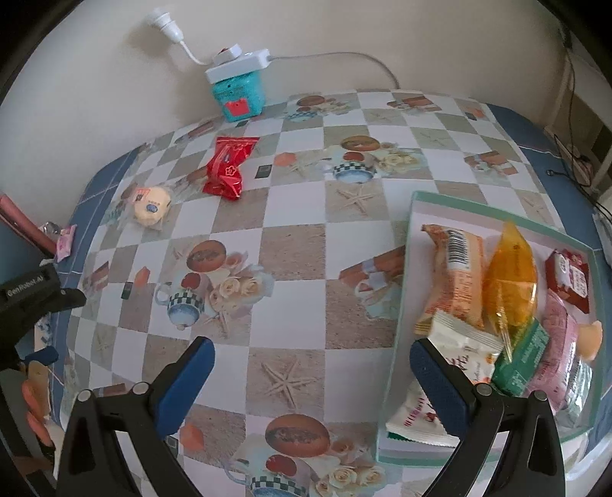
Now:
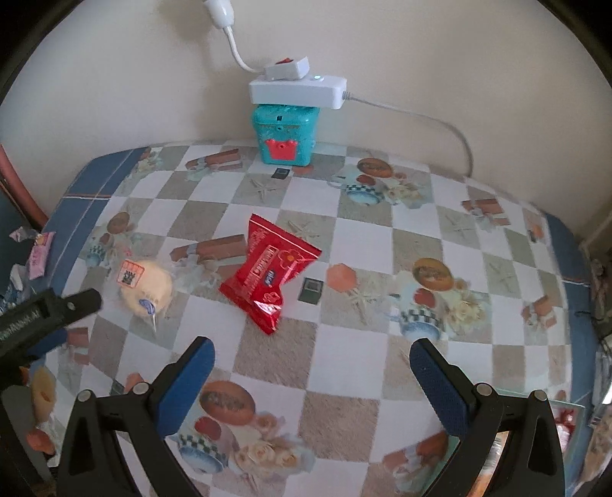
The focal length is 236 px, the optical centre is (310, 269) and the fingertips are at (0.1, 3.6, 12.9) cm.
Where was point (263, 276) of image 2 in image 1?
[223, 158]
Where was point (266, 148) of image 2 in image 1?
[227, 110]
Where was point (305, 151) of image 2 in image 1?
[255, 103]
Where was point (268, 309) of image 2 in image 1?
[231, 181]
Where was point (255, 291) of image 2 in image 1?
[219, 169]
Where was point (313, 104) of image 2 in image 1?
[249, 71]
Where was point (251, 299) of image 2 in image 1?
[219, 177]
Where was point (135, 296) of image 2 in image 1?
[143, 206]
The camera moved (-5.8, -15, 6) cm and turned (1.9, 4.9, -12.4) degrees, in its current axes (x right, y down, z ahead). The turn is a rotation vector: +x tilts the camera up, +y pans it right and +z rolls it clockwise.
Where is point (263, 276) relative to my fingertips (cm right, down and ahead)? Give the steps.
Same point in image 1: (223, 158)
Lens distortion: too large to triangulate
Depth by eye: about 18.1 cm
Right of the camera = (x - centre x) * depth / focal length = (263 - 310) * 18.1 / 236 = -3.6 cm
Down from the camera = (y - centre y) * depth / focal length = (276 - 269) * 18.1 / 236 = 0.5 cm
From the fingertips = (right, down, depth) - fingertips = (-3.6, 0.5, 18.1) - (0.1, 3.6, 12.9) = (-3.7, -3.1, 5.2) cm
Between the fingers? no
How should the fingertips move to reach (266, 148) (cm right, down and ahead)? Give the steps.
Same point in image 1: (227, 110)
Lens distortion: too large to triangulate
Depth by eye: about 28.1 cm
Right of the camera: about -5.9 cm
Down from the camera: about -16.1 cm
From the fingertips = (right, down, depth) - fingertips = (-5.9, -16.1, 28.1) - (0.1, 3.6, 12.9) = (-6.0, -19.7, 15.2) cm
Between the fingers? no
